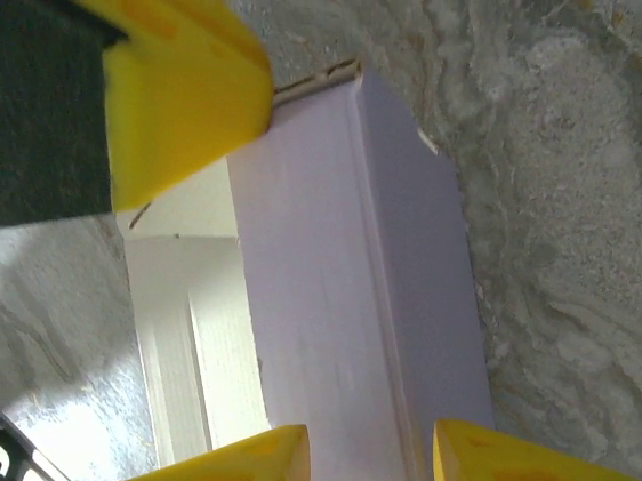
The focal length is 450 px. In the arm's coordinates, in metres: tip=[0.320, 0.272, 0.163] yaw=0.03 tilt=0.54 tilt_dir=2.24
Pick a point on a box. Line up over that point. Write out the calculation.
Box: pixel (331, 298)
Going straight down, the gripper lands at: (376, 438)
Gap right in the image ≈ -0.010 m
Gap up in the image ≈ 0.029 m
Image right, in the arm's axes = (cos(yaw), sin(yaw)) = (cos(0.03), sin(0.03)) = (1.000, 0.030)
Image up, in the arm's axes = (-sin(yaw), cos(yaw)) = (-0.030, 1.000)
Move = gap right · image right + gap up · image up = -0.010 · (1.000, 0.030) + 0.029 · (-0.030, 1.000) = (-0.011, 0.029) m
Goal = tip + move = (0.320, 0.272) + (-0.011, 0.029) = (0.309, 0.301) m
Length of the move = √((-0.011)² + 0.029²) = 0.031 m
Lined up to begin with (within 0.02 m)? 0.031 ≥ 0.02, so no
